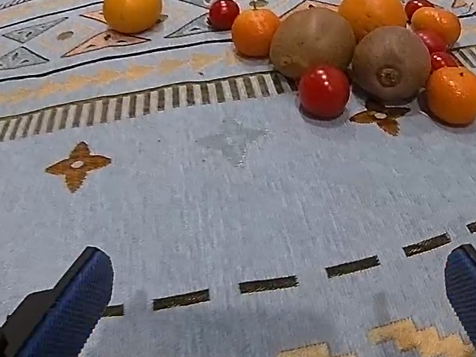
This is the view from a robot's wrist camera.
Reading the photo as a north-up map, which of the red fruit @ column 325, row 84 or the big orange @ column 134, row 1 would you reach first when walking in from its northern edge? the big orange
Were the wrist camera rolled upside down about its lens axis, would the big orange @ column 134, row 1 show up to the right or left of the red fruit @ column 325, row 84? right
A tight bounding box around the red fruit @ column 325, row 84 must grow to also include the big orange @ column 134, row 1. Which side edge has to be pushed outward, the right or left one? left
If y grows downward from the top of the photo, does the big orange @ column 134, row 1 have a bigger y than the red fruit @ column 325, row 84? no
